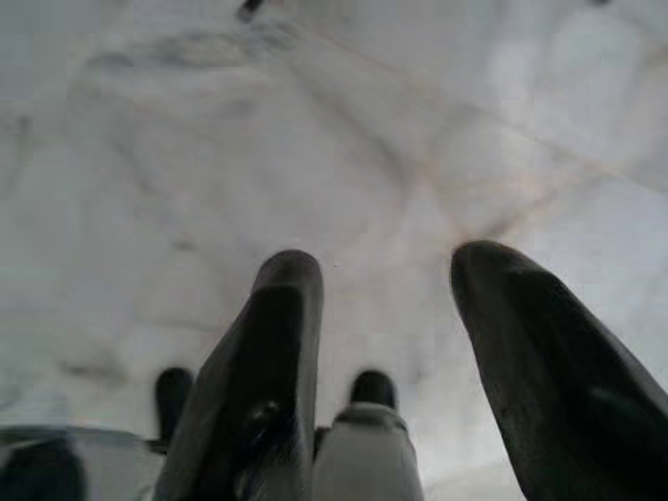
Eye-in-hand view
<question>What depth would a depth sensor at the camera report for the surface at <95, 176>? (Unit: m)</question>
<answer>0.820</answer>
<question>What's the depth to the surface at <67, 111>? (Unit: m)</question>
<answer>0.836</answer>
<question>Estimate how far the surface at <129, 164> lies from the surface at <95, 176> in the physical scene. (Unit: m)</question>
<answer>0.074</answer>
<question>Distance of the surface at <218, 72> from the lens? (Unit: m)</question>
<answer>0.823</answer>
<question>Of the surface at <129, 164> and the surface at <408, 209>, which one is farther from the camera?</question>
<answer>surface at <129, 164></answer>
